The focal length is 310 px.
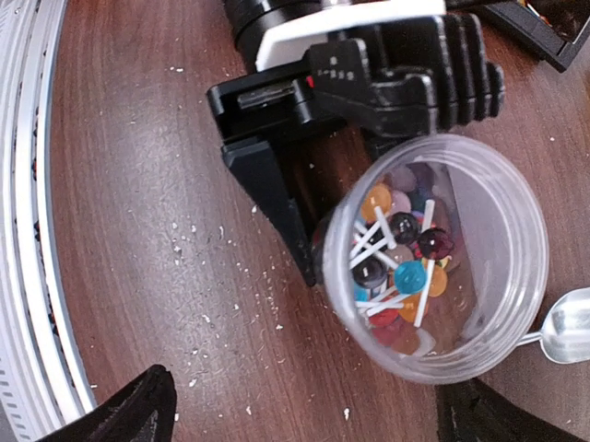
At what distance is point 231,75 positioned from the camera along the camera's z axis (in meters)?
0.20

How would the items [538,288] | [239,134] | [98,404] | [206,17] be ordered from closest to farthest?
[538,288] < [239,134] < [98,404] < [206,17]

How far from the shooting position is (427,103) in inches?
2.07

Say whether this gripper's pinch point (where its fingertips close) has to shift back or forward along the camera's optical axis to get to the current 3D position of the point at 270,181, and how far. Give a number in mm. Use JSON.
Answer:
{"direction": "forward", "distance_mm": 34}

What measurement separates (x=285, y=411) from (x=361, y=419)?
5.2cm

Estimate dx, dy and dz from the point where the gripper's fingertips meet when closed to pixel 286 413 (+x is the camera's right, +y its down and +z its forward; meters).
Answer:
(-0.010, 0.073, 0.085)

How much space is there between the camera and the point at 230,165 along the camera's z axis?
12.0 cm

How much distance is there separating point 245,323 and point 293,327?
1.17 inches

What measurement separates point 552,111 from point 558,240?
0.12m

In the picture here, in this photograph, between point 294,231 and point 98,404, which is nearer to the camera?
point 294,231

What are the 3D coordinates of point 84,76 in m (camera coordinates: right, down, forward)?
(-0.182, -0.120, 0.202)

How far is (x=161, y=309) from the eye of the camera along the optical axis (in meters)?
0.18

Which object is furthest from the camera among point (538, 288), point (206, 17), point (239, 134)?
point (206, 17)

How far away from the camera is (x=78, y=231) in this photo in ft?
0.62

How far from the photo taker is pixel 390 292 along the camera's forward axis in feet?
0.41

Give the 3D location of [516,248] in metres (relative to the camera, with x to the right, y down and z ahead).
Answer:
(0.063, 0.009, 0.075)

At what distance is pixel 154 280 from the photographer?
186 millimetres

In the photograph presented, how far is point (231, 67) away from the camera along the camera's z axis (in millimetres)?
203

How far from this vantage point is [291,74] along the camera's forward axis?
0.12m

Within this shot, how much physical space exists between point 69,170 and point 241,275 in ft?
0.52

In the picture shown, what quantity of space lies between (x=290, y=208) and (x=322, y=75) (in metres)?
0.07

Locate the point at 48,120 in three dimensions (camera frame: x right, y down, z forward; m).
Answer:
(-0.214, -0.084, 0.198)

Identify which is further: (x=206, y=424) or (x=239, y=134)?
(x=206, y=424)

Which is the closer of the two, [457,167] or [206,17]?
[457,167]

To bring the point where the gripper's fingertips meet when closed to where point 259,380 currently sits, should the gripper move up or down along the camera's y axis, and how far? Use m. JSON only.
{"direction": "down", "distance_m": 0.049}

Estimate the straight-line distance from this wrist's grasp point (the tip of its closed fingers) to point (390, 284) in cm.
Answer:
5.5

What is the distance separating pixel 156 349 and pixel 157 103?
0.561 feet
